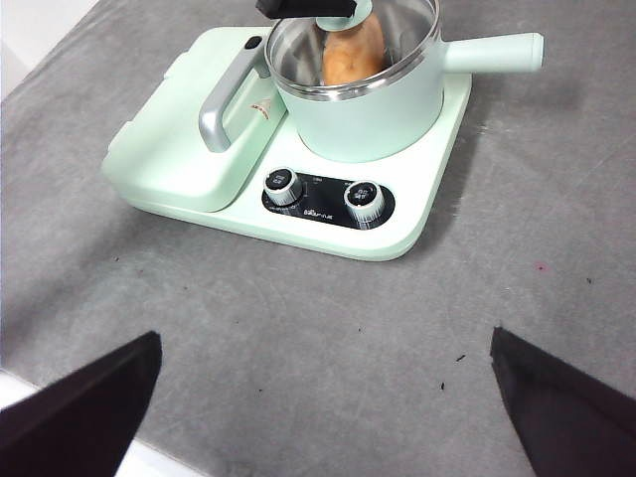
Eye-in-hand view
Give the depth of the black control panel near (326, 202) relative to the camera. 16.4 inches
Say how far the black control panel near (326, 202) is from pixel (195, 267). 6.8 inches
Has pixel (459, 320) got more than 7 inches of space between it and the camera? yes
